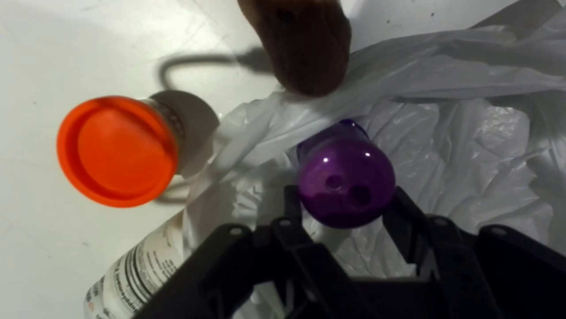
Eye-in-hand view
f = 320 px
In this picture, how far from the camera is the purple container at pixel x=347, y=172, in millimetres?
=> Approximately 146 millimetres.
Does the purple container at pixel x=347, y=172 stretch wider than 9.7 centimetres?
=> No.
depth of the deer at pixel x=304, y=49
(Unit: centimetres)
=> Around 13.9 centimetres.
